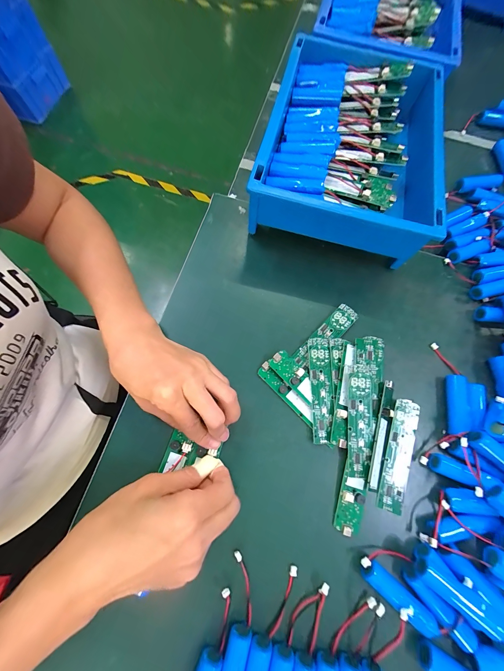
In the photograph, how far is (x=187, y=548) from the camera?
0.593 ft

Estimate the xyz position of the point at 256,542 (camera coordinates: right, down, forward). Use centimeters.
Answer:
(0.4, 20.0, 24.4)

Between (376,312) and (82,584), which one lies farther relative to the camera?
(376,312)

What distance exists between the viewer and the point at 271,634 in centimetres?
22.3

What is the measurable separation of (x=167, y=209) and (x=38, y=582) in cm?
133.3

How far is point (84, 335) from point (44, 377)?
14.4 centimetres

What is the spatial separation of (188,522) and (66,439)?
0.231 metres

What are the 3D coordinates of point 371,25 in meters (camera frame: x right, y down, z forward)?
(0.167, -0.433, 0.353)

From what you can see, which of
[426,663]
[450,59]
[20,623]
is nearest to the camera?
[20,623]

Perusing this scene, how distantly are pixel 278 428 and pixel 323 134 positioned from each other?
356 millimetres

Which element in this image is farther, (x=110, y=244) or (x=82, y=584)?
(x=110, y=244)

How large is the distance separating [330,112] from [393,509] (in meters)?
0.484

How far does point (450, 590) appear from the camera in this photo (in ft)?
0.708

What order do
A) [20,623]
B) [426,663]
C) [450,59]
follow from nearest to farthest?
[20,623] → [426,663] → [450,59]

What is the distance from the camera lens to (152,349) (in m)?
0.245

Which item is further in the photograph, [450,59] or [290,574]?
[450,59]

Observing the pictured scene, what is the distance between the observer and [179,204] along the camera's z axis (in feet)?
4.017

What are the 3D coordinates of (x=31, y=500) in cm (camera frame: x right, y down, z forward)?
(-26.1, 19.5, 29.9)

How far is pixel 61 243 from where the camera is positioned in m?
0.286

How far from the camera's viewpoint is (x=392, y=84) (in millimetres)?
357

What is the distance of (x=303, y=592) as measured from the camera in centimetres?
23.4

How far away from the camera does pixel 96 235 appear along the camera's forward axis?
11.96 inches

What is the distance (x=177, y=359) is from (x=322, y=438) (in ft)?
0.568
